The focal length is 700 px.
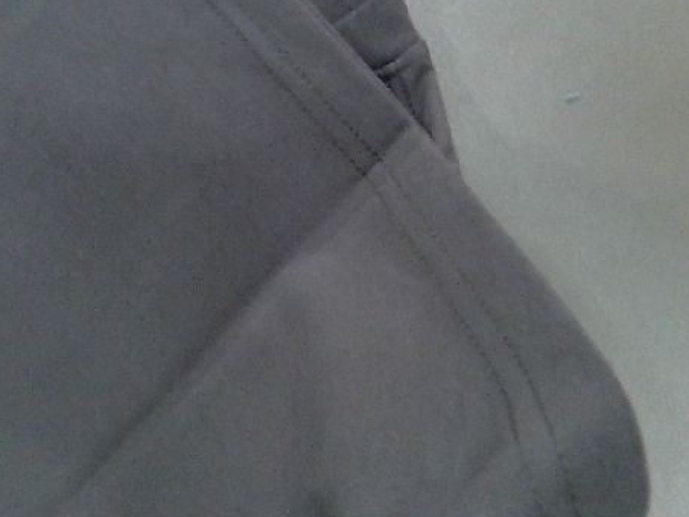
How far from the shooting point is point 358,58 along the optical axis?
0.203 meters

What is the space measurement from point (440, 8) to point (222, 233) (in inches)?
3.62

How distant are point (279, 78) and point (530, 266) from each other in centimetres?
8.9

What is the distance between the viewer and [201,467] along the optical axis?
197 mm

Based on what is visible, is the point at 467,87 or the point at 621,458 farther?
the point at 467,87

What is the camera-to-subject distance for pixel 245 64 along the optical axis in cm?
20.7

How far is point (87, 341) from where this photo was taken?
212 millimetres

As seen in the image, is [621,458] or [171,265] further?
[171,265]

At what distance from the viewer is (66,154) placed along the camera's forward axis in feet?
0.702

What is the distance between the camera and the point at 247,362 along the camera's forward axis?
0.197m

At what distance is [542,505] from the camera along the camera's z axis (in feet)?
0.546

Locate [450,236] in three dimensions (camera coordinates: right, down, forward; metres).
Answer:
(0.029, -0.006, 0.193)

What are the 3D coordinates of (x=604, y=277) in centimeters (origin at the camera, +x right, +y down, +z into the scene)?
(7.4, 0.5, 20.7)

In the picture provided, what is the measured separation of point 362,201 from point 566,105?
0.065 metres

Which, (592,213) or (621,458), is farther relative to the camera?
(592,213)

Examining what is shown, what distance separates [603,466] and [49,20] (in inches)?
8.01

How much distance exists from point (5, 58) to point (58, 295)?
0.078 m

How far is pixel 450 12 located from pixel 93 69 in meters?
0.110

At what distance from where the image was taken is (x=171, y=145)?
0.210 m

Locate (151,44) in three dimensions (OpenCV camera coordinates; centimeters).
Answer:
(-5.9, -6.6, 21.1)

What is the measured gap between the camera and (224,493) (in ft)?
0.636
